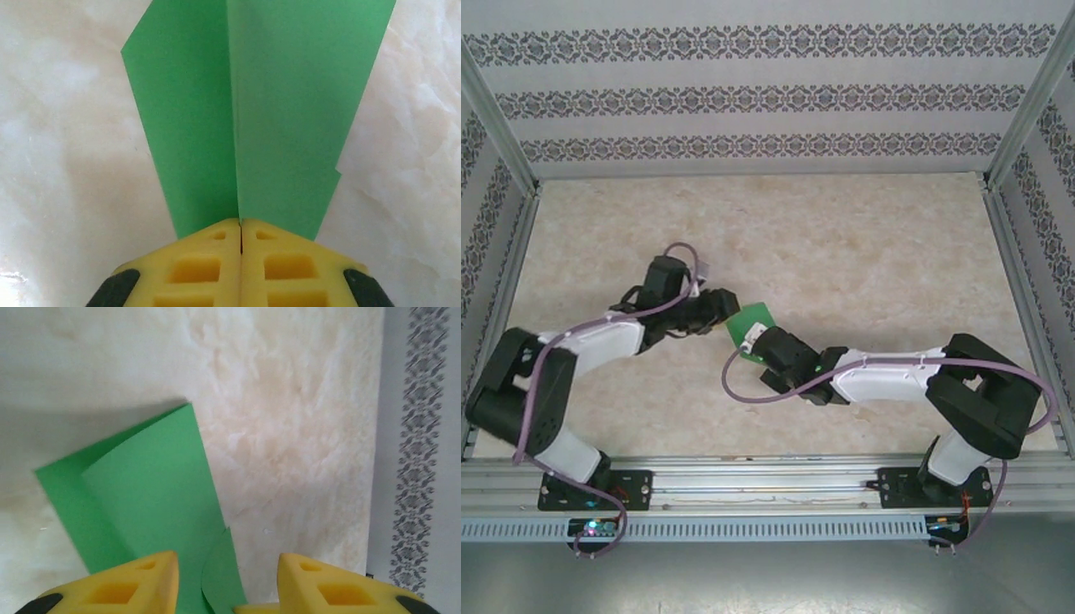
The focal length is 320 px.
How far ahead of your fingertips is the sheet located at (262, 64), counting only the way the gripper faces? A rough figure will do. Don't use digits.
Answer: Fifty-nine millimetres
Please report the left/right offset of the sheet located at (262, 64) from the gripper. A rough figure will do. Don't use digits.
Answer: Right: ten millimetres
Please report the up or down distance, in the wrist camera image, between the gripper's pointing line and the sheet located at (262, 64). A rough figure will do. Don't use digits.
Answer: Up: thirty-four millimetres
